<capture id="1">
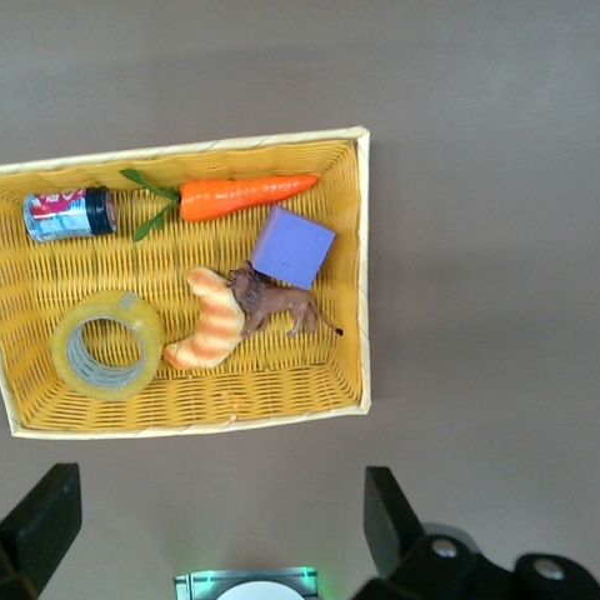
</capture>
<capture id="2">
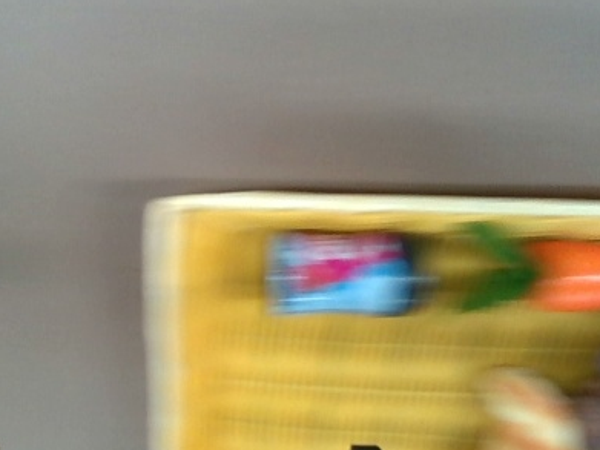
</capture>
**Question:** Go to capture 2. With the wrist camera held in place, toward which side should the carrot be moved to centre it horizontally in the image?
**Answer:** left

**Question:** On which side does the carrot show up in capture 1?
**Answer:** left

